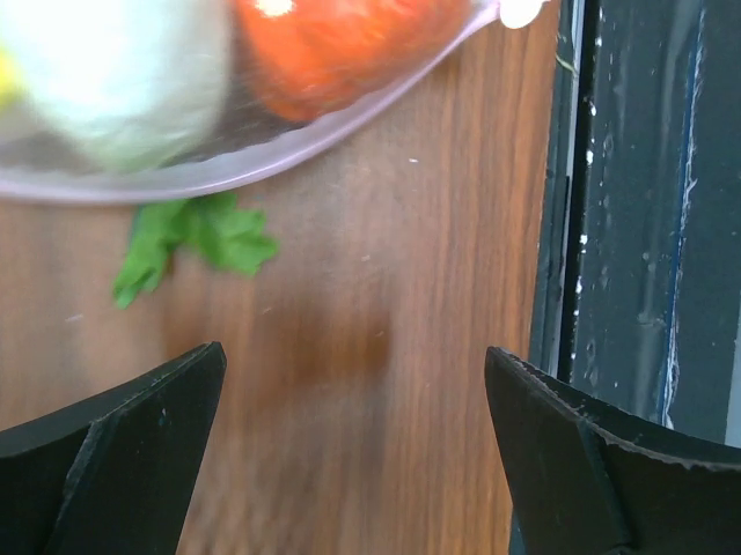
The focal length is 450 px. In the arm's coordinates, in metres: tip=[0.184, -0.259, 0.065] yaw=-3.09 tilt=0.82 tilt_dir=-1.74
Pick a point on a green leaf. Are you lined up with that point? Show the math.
Green leaf: pixel (225, 234)
Spot straight below the gripper: (330, 331)
Error right in the picture ≈ -0.044 m
Error up in the picture ≈ 0.041 m
Picture right, in the arm's axes = (cos(yaw), sin(yaw)) = (cos(-3.09), sin(-3.09)) = (-0.999, -0.052)
Picture up, in the arm's axes = (-sin(yaw), cos(yaw)) = (0.052, -0.999)
Move = error right × picture right + error up × picture up = -0.044 × (-0.999, -0.052) + 0.041 × (0.052, -0.999) = (0.046, -0.039) m
New position = tip + move = (0.184, -0.259) + (0.046, -0.039) = (0.230, -0.298) m
Length of the move = √(0.046² + (-0.039)²) = 0.060 m
Lined up (within 0.02 m)? 0.060 ≥ 0.02, so no
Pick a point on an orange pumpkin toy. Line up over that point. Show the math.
Orange pumpkin toy: pixel (320, 52)
Spot straight below the gripper: (330, 331)
Error right in the picture ≈ -0.015 m
Error up in the picture ≈ 0.084 m
Picture right, in the arm's axes = (cos(yaw), sin(yaw)) = (cos(-3.09), sin(-3.09)) = (-0.999, -0.052)
Picture up, in the arm's axes = (-sin(yaw), cos(yaw)) = (0.052, -0.999)
Move = error right × picture right + error up × picture up = -0.015 × (-0.999, -0.052) + 0.084 × (0.052, -0.999) = (0.019, -0.083) m
New position = tip + move = (0.184, -0.259) + (0.019, -0.083) = (0.203, -0.342) m
Length of the move = √(0.019² + (-0.083)²) = 0.085 m
Lined up before the move (within 0.02 m)? 0.085 ≥ 0.02, so no
